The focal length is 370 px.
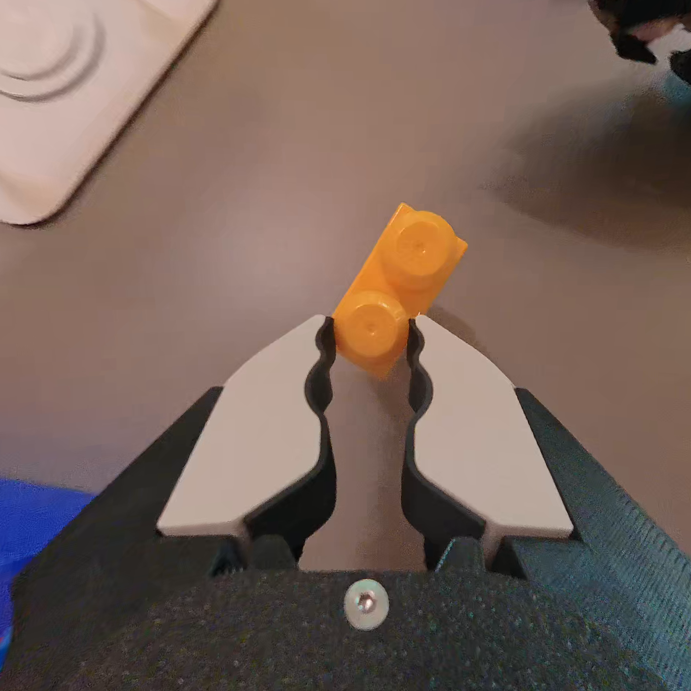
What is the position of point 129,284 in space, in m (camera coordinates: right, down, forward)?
(-0.136, -0.039, 0.249)

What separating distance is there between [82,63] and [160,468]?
0.315 metres

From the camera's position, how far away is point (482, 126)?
24.0cm

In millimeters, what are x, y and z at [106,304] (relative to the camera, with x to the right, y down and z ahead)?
(-149, -26, 248)

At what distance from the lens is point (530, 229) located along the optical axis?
0.746 ft

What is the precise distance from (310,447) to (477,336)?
0.565ft

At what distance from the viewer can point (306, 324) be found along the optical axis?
0.120 meters

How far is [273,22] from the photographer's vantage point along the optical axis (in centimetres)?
26.5

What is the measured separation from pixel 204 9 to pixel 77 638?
349mm

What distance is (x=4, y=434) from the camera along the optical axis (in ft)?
0.794

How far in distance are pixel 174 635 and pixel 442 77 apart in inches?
12.08

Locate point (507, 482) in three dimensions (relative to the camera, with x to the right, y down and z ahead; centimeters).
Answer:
(3.1, 2.6, 6.8)

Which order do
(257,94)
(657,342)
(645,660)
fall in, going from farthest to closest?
(257,94), (657,342), (645,660)

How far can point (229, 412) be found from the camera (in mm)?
86

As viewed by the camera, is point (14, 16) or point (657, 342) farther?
point (14, 16)

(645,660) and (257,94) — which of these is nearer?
(645,660)

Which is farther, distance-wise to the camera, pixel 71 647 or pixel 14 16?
pixel 14 16

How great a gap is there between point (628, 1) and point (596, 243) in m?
0.123

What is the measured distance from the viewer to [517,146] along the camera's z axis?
0.235 m

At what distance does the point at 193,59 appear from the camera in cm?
26.7

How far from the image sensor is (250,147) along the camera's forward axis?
9.99 inches

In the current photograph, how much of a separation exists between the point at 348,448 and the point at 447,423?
0.148m

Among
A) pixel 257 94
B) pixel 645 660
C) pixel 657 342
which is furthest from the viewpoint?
pixel 257 94
